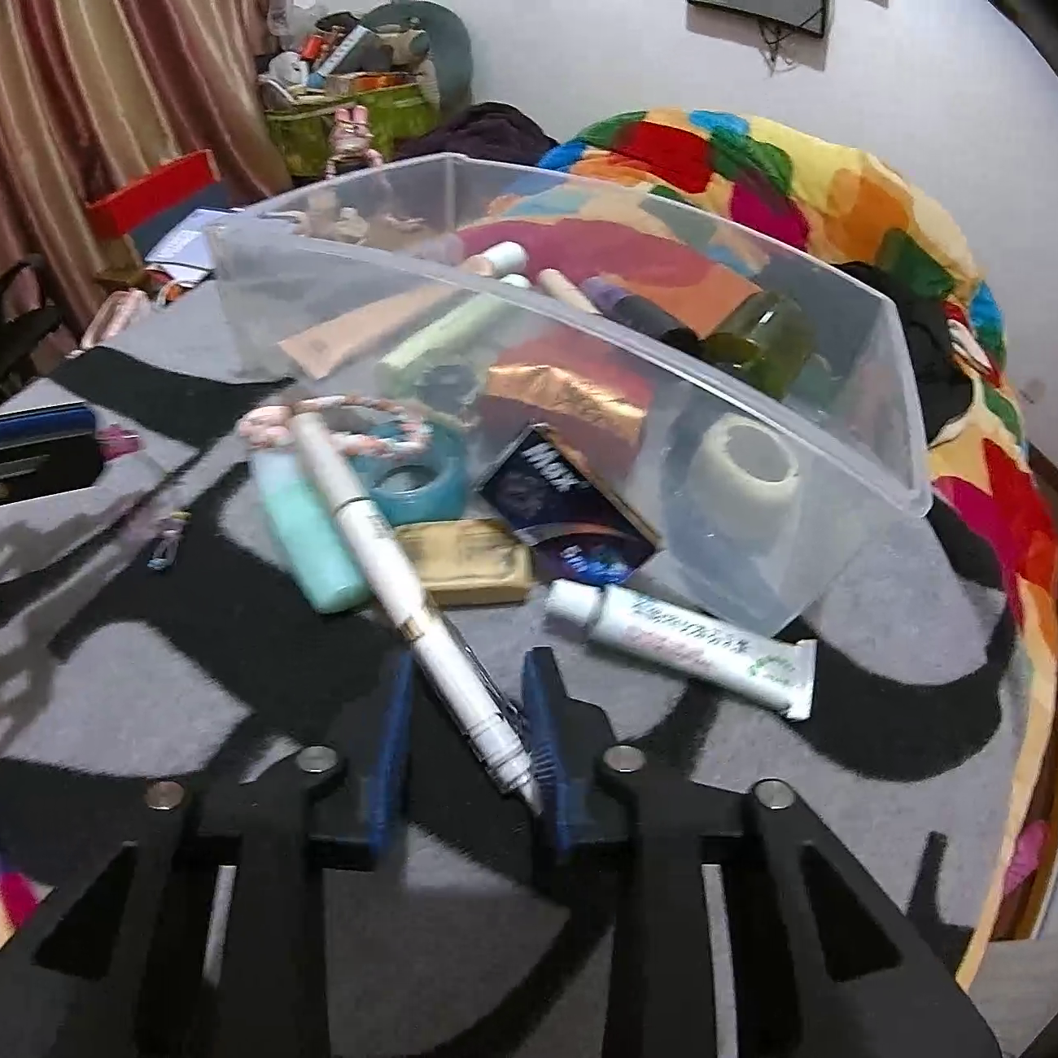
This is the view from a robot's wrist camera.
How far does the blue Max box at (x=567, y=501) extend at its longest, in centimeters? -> 4.7 cm.
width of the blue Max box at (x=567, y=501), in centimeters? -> 2.6 cm.
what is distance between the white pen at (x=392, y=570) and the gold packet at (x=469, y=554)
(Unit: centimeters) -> 2.5 cm.
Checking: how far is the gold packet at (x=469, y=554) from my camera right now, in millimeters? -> 139 mm.
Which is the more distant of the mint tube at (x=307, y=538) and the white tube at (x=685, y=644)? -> The mint tube.
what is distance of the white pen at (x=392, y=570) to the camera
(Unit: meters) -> 0.125 m.
